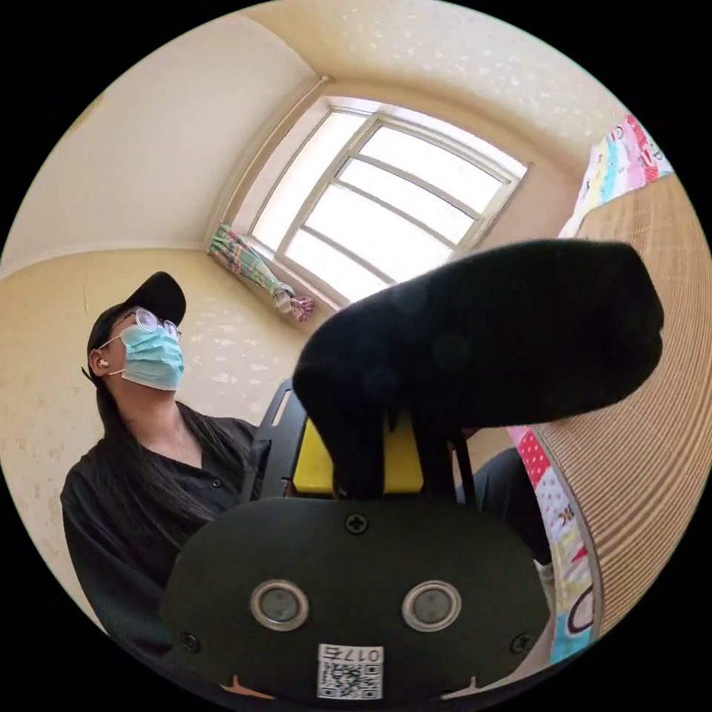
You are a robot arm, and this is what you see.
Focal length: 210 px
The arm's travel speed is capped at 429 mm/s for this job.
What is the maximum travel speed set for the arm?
The arm's travel speed is capped at 429 mm/s.
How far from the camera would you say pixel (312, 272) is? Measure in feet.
5.9 feet
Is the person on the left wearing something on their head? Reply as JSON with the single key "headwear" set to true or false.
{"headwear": true}
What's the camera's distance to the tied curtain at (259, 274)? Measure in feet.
5.3 feet
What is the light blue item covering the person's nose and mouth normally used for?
It is a face mask, used to help stop germs or dust from being breathed in or spread.
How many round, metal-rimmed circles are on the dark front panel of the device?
Two circles
